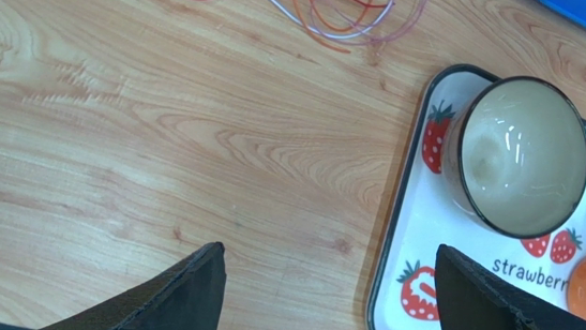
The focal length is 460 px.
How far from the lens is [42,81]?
0.332 meters

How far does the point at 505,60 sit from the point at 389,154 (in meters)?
0.155

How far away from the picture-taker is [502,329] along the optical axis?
84 mm

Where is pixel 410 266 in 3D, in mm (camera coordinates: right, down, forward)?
(103, 88, 392)

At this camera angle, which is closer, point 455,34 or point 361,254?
point 361,254

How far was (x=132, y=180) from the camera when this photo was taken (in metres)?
0.343

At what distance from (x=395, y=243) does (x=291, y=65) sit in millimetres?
172

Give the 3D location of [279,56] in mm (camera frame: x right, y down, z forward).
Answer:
(-10, -86, 376)

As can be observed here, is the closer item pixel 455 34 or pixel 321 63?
pixel 321 63

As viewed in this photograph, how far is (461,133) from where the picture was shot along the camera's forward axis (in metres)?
0.337

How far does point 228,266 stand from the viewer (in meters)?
0.357

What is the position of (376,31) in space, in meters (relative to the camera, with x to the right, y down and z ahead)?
(0.072, -0.114, 0.400)

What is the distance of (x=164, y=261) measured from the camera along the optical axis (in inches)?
13.58

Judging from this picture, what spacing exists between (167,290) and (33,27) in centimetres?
29.9

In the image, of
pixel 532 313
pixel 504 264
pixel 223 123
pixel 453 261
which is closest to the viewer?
pixel 532 313

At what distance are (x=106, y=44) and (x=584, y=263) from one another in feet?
1.541

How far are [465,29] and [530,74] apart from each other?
0.084 m

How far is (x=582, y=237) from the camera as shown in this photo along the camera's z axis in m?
0.444

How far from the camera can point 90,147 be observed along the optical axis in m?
0.337

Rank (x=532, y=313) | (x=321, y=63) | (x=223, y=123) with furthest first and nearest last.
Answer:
(x=321, y=63)
(x=223, y=123)
(x=532, y=313)

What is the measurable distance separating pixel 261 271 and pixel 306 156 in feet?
0.322

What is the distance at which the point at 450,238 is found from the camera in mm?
404
